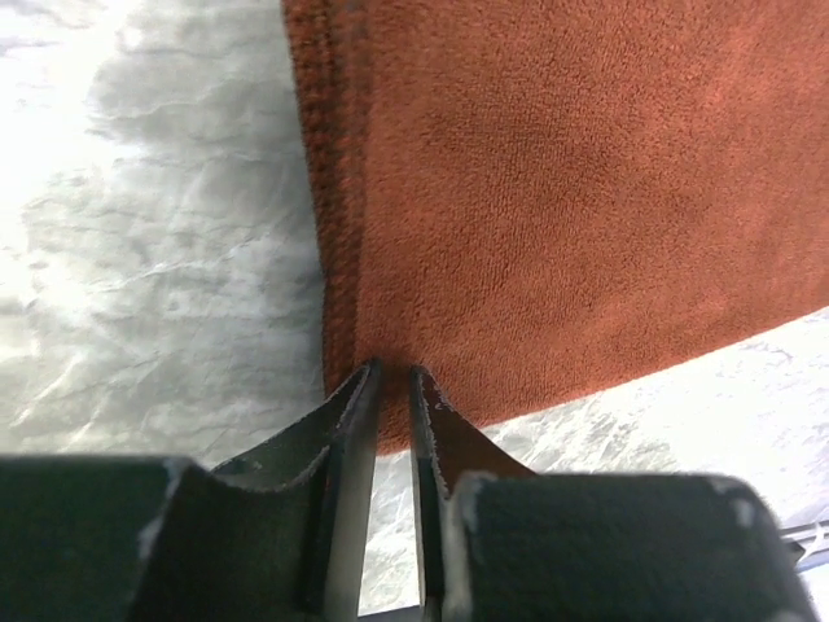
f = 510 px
Relative to the TCP, is the rust-brown towel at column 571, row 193 off to the right? Answer yes or no.
Answer:
Yes
Find the depth of the rust-brown towel. Answer in cm. A rough figure will do. Leave out the unit.
Answer:
15
